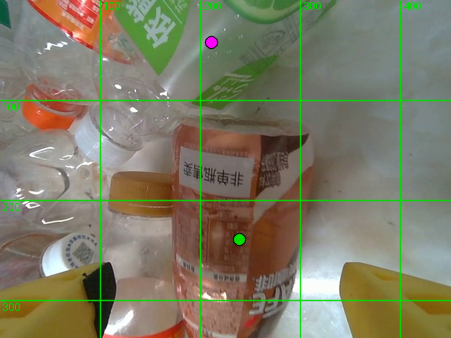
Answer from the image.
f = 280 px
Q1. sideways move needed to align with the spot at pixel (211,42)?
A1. Left 0.2 inches

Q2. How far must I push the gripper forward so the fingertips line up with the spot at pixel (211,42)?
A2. Around 1.7 inches

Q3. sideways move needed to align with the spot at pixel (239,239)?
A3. Right 0.2 inches

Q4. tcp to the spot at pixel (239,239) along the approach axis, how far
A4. Around 0.3 inches

